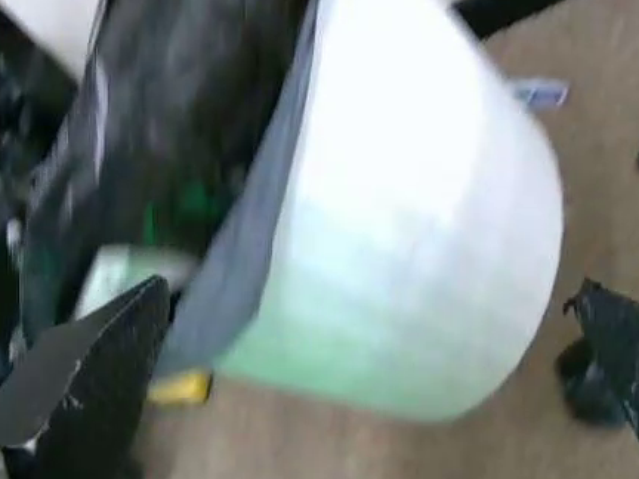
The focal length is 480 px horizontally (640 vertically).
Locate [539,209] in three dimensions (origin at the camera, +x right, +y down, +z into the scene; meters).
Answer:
(0.135, -0.014, 0.294)

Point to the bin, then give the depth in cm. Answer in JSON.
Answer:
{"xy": [420, 263], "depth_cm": 24.6}

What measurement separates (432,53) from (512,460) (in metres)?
0.273

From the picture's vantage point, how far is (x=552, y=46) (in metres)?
0.532

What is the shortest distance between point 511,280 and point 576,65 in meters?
0.307

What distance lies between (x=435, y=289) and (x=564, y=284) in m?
0.229

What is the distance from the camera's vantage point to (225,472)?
1.911 ft

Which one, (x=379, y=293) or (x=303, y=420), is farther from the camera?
(x=303, y=420)

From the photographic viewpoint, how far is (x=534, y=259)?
0.293 meters

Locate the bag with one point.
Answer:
(198, 58)

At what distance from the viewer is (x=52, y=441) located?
7.3 cm

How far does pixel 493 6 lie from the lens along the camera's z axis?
0.572 metres

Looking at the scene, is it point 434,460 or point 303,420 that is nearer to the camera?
point 434,460

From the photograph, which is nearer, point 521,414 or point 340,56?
point 340,56

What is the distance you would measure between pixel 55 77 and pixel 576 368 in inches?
30.03

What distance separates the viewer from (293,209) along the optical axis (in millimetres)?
211

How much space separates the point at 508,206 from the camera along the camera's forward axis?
0.275 meters

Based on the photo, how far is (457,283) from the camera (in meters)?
0.263

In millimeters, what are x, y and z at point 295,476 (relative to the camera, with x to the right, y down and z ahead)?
(-27, 196, 514)
